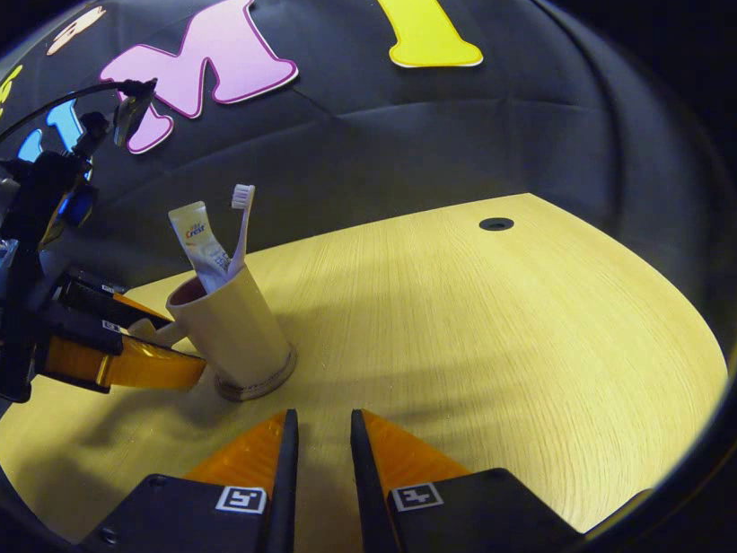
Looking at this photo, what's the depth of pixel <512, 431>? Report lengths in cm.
14.1 centimeters or so.
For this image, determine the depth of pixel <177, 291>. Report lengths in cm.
21.0 centimeters.
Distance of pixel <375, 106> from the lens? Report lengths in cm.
About 40.1 centimeters.
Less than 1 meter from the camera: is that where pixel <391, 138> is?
yes
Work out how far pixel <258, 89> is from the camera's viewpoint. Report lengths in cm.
It's roughly 35.3 centimeters from the lens.
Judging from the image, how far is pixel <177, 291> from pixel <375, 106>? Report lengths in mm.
430 millimeters
